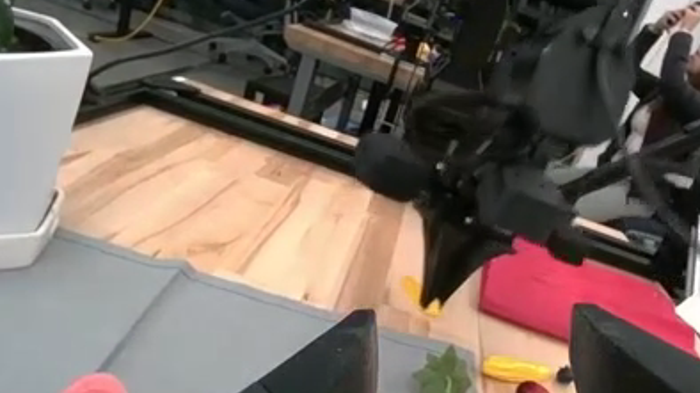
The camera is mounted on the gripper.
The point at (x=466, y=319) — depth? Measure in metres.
0.498
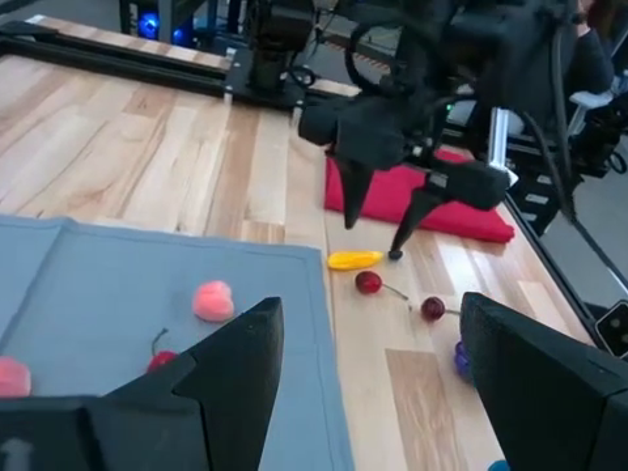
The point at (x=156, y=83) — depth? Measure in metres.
0.653
